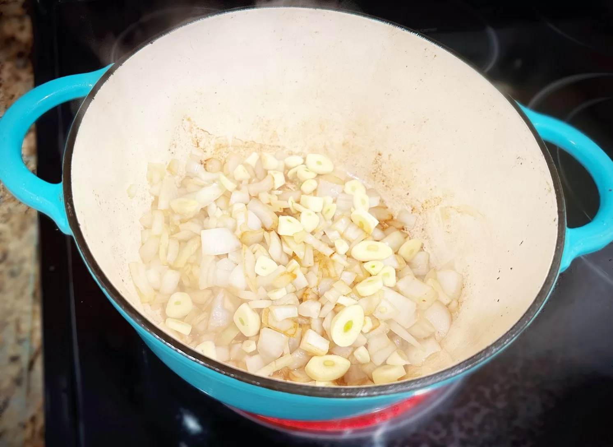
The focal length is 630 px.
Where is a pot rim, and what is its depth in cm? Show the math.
Position in the image: (290, 385)
Edge pixels: (65, 204), (540, 308)
Size in pixels = sqrt((540 - 65)^2 + (308 - 204)^2) = 486 px
Actual size: about 21.4 cm
Depth = focal length * actual size / size in pixels = 630 * 21.4 / 486 = 27.7 cm
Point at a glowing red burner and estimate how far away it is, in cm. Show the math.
Position in the image: (349, 421)
Edge pixels: (252, 416), (427, 395)
Size in pixels = sqrt((427 - 252)^2 + (416 - 395)^2) = 176 px
Actual size: about 10.0 cm
Depth = focal length * actual size / size in pixels = 630 * 10.0 / 176 = 35.8 cm
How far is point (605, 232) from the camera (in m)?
0.325
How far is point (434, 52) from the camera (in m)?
0.379
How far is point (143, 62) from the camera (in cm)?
36.2
